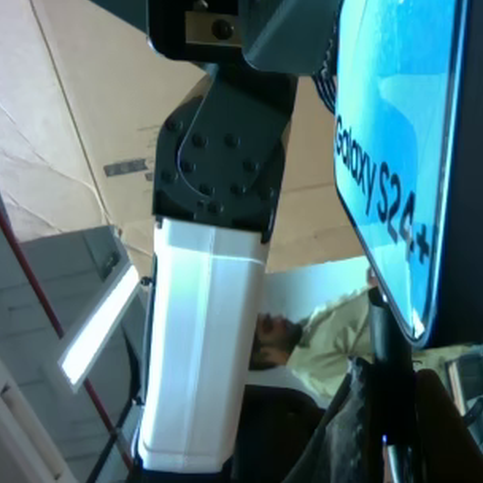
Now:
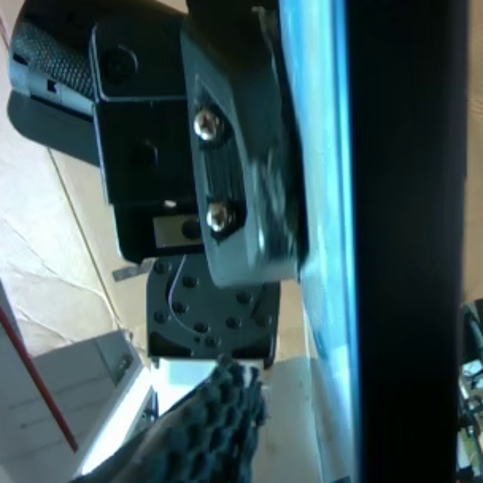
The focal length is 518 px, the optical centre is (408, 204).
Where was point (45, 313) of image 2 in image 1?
[33, 200]
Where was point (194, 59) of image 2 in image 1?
moved
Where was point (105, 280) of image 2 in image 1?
[96, 174]
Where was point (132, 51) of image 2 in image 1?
moved
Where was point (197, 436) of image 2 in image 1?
on the gripper
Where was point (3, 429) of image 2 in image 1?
out of view
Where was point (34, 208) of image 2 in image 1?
[25, 91]
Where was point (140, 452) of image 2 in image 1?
on the gripper
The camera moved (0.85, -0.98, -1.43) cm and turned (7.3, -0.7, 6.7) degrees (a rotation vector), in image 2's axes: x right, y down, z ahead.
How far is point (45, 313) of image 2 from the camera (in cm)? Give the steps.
In image 1: (33, 200)
Lens distortion: too large to triangulate
Estimated depth ≈ 92.3 cm
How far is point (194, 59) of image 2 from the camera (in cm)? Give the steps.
In image 1: it moved, so can't triangulate
Estimated depth ≈ 10.5 cm
